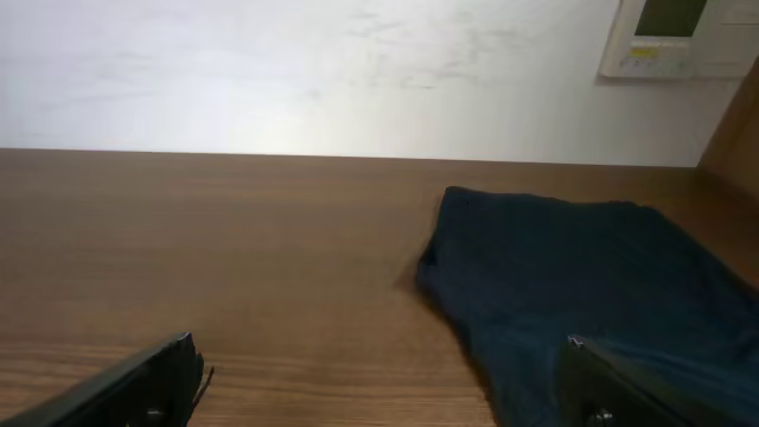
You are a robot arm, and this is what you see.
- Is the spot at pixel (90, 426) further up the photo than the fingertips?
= no
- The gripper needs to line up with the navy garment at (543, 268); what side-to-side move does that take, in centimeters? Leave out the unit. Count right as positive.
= 16.4
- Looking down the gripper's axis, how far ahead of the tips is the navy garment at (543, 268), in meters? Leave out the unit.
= 0.250
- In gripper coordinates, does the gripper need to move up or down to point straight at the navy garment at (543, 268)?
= down
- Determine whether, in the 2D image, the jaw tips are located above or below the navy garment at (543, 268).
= below
